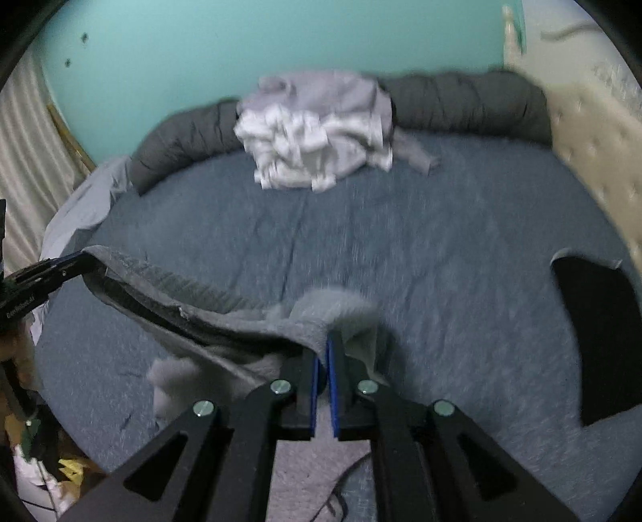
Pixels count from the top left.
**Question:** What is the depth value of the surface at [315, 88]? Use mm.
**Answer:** about 593 mm

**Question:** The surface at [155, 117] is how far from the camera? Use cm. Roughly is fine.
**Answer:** about 97 cm

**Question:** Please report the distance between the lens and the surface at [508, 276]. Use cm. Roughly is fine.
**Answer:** about 32 cm

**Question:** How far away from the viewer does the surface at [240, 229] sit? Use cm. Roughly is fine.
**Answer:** about 54 cm

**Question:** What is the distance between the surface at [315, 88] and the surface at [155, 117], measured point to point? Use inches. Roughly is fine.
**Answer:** about 42 in

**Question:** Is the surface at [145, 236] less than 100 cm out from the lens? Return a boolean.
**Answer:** true

